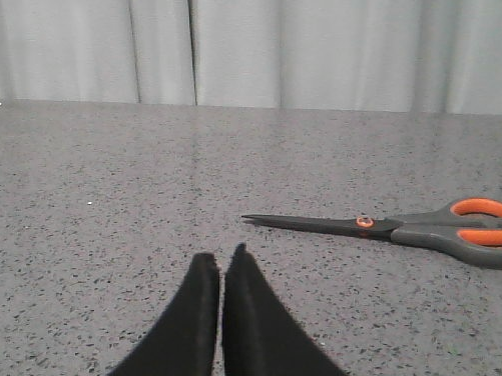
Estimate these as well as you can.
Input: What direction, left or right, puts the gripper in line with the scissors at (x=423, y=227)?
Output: right
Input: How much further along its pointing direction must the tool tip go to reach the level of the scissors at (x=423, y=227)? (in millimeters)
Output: 179 mm
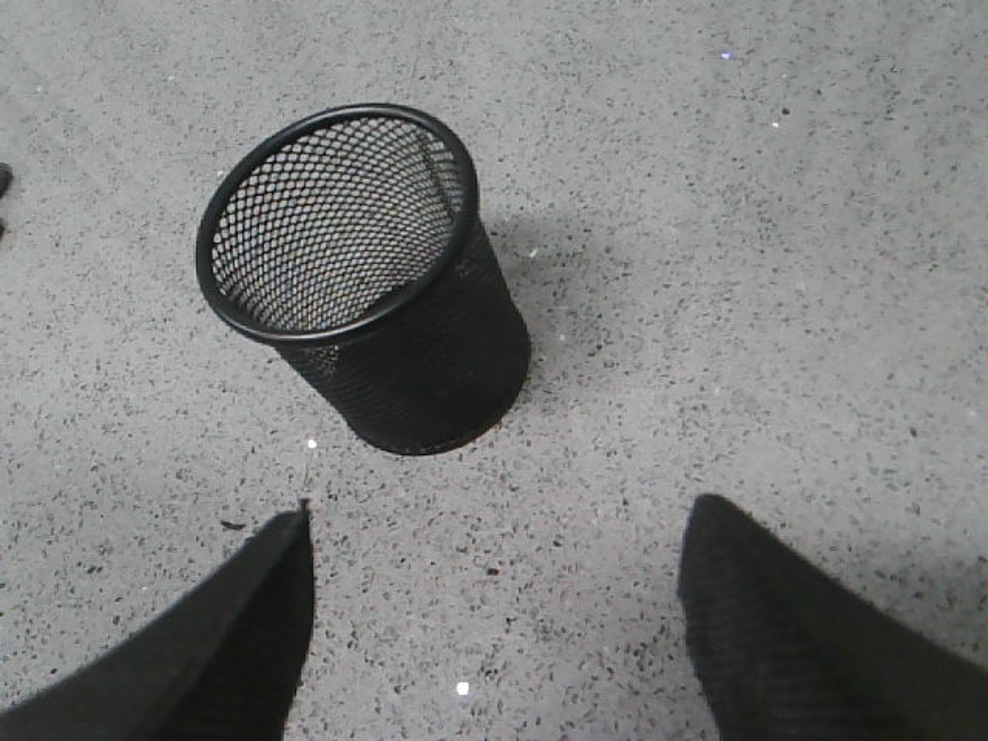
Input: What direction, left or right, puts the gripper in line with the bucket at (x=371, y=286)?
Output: left
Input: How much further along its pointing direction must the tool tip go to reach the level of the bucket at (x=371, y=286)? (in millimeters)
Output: 205 mm
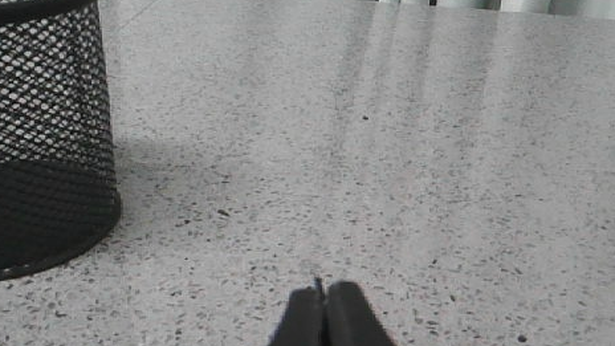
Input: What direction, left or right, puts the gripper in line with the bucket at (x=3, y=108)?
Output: left
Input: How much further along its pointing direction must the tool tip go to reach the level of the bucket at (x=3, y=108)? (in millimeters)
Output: 95 mm
